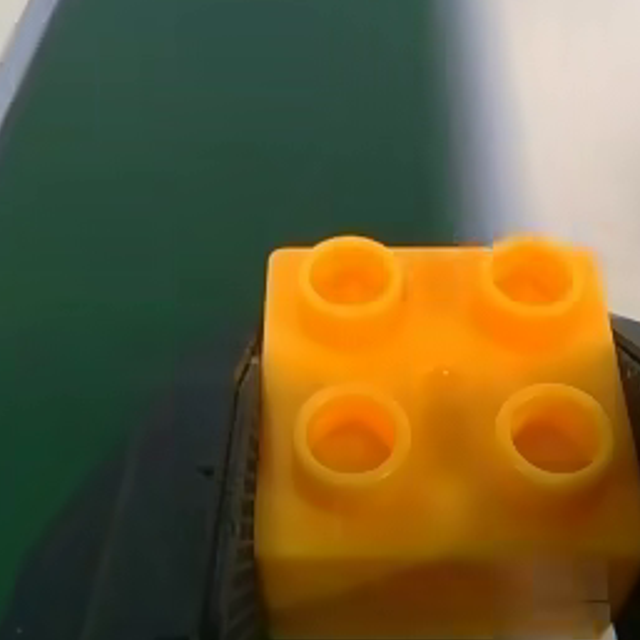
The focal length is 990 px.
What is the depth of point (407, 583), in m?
0.079
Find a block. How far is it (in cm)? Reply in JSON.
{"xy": [451, 491], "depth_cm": 8.0}
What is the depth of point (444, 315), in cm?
9.2
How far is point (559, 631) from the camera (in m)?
0.084
